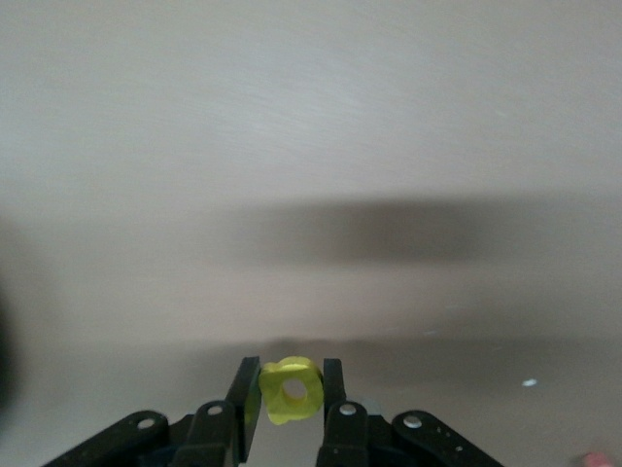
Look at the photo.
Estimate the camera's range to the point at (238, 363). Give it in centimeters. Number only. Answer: 19.5
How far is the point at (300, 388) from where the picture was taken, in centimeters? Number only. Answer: 16.2
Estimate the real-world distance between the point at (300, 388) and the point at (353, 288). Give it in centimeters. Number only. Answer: 5.1
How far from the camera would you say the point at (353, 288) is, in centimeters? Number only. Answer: 18.1
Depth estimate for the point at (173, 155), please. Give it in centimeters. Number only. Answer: 17.8
